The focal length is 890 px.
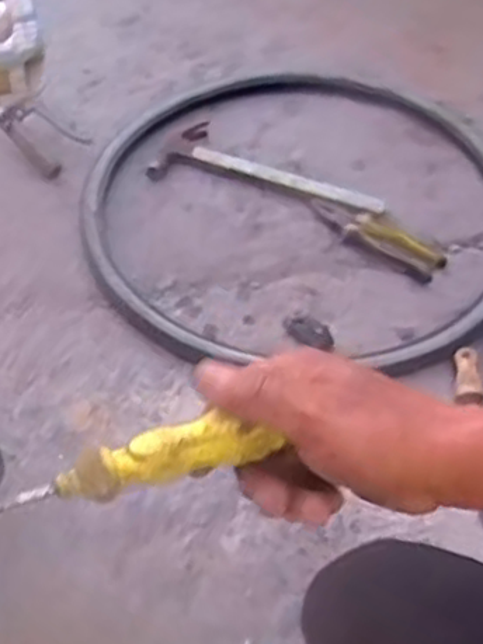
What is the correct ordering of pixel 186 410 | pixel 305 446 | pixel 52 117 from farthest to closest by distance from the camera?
pixel 52 117, pixel 186 410, pixel 305 446

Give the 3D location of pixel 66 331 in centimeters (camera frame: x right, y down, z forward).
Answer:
(-21.8, 1.2, 109.1)

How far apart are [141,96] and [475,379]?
683 mm

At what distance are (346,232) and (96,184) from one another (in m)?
0.34

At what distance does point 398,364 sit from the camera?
109.0cm

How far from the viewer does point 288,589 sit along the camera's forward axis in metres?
0.89

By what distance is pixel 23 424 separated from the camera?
1.03m

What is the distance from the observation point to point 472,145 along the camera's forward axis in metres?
1.35

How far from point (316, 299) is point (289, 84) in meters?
0.41

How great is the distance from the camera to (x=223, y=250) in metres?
1.21

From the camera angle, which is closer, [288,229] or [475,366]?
[475,366]

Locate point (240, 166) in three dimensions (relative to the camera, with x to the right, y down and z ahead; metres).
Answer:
(-0.003, -0.221, 1.280)

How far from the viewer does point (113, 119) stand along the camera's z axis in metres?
1.34

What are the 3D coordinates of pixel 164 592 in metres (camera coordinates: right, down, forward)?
(-0.077, 0.272, 0.872)

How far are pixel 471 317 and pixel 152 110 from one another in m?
0.56

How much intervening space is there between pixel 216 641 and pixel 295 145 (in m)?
0.76

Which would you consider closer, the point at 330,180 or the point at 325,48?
the point at 330,180

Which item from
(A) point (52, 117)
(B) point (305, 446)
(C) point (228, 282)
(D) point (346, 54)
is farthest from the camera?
(D) point (346, 54)

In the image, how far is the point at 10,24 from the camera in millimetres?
371

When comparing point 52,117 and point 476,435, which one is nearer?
point 476,435

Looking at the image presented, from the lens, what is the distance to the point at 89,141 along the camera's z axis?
4.296 feet

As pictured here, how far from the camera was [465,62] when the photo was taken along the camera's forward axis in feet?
4.91

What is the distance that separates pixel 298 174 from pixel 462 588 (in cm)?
76.4
